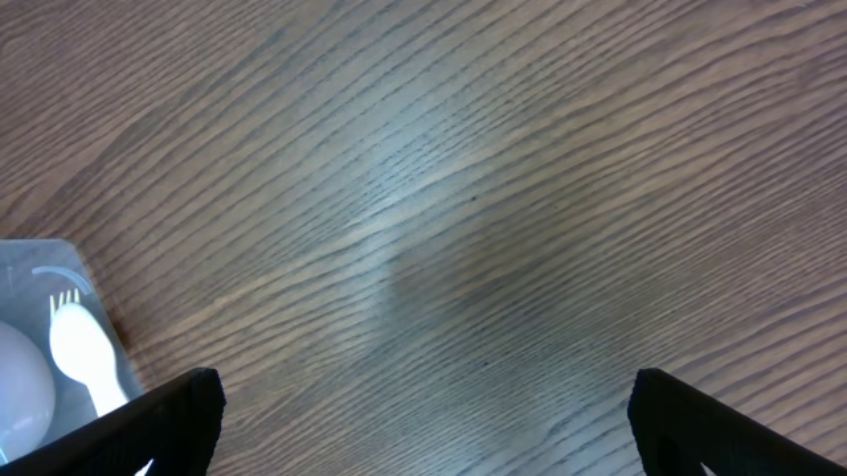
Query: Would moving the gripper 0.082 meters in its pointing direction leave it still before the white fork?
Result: yes
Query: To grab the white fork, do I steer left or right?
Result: Looks like left.
